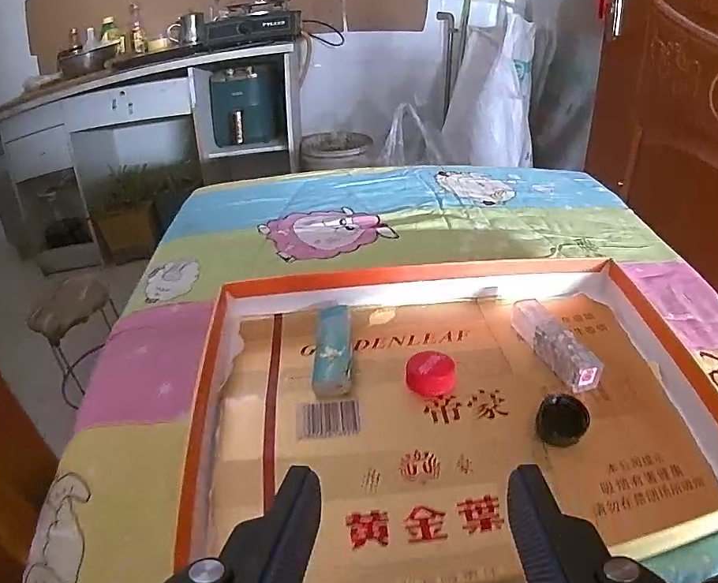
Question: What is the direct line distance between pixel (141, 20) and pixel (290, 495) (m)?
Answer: approx. 2.23 m

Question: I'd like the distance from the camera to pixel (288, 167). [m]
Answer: approx. 1.73 m

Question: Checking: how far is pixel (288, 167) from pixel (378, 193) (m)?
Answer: approx. 1.26 m

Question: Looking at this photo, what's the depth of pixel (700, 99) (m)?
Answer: approx. 0.61 m

